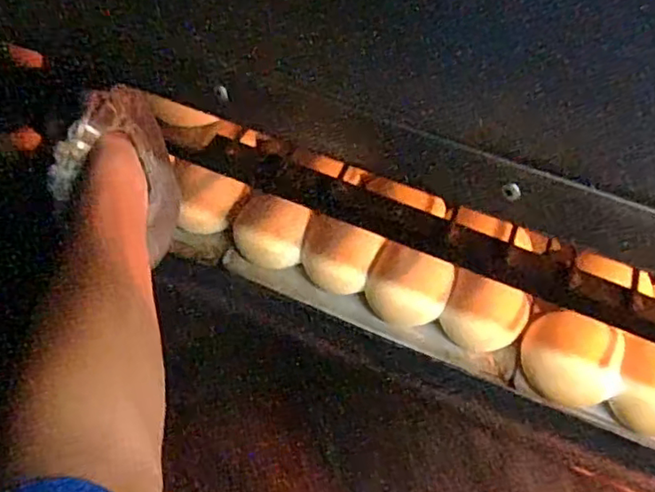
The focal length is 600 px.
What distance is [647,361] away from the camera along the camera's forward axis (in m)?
0.561

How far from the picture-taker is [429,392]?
50.1 cm

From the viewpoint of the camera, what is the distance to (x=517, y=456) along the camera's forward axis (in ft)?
1.504

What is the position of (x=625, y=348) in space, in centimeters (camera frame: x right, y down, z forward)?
(28.3, 9.7, 56.6)

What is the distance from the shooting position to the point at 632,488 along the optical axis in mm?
448

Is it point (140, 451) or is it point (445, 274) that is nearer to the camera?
point (140, 451)

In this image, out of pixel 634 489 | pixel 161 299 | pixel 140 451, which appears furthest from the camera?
pixel 161 299

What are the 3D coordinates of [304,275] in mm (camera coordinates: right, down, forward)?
(-25, 33, 655)

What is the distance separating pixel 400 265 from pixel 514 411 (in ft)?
0.596

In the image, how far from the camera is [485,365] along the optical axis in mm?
622

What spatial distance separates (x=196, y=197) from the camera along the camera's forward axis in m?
0.667

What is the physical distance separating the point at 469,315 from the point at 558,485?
0.197m

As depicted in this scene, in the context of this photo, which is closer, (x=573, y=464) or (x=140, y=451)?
(x=140, y=451)

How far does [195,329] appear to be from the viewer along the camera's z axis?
52.3 cm

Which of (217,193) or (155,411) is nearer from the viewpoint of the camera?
(155,411)

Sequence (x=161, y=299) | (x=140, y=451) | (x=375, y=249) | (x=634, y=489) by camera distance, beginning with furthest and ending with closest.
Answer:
(x=375, y=249) > (x=161, y=299) > (x=634, y=489) > (x=140, y=451)

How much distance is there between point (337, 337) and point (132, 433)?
0.877 ft

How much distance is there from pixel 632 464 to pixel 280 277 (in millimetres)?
373

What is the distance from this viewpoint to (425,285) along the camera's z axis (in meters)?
0.609

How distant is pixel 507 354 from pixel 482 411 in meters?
0.147

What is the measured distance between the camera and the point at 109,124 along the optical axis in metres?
0.436

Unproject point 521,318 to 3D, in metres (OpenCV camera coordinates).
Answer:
(0.197, 0.073, 0.604)

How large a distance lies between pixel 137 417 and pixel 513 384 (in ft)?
1.396
